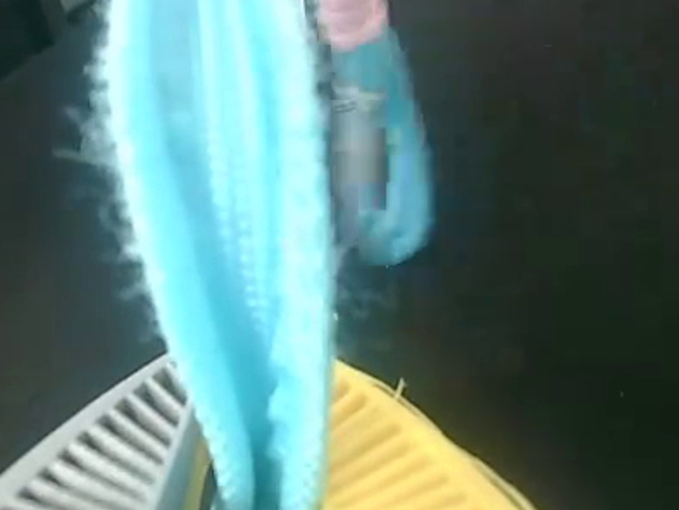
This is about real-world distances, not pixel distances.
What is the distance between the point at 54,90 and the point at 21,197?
7.7 cm

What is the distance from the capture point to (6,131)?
0.42 meters

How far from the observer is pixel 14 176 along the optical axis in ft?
1.31

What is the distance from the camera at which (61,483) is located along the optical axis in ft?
0.29

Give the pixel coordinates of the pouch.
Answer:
(228, 174)

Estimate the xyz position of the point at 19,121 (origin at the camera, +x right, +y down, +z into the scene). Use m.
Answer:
(-0.177, -0.074, 0.425)

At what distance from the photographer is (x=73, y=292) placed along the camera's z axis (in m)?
0.34

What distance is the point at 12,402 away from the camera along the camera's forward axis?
0.32 m

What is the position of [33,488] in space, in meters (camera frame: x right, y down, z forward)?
(-0.034, 0.026, 0.088)

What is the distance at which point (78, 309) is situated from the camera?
336 mm

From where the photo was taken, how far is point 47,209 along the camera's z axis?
0.38 m

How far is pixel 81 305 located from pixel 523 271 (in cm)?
18.5

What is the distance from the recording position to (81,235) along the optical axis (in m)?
0.36
